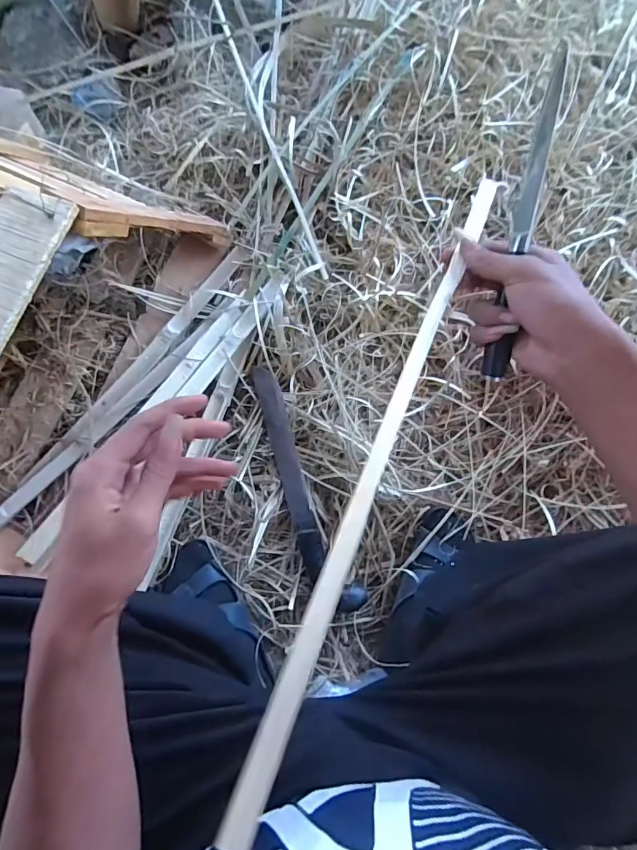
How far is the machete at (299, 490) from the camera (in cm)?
66.6
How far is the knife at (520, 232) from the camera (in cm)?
32.9
